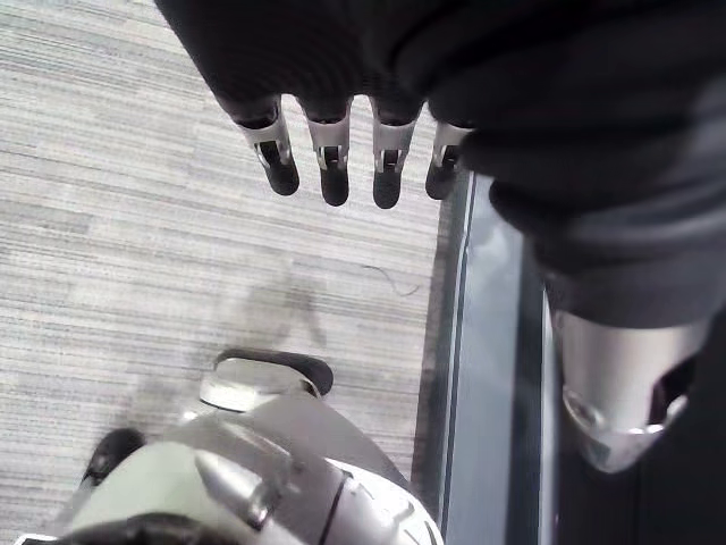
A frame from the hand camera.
The camera depth at the spot at pixel (166,45) is 61.2 cm.
The camera depth at the spot at pixel (298,517) is 12.9 cm.
The camera depth at the spot at pixel (491,139) is 6.4 cm.
The camera depth at the spot at pixel (32,319) is 51.1 cm.
The camera depth at the spot at pixel (311,65) is 7.9 cm.
The camera depth at the spot at pixel (82,48) is 57.9 cm.
From the viewpoint of this photo, the spot at pixel (425,418) is 61.6 cm away.
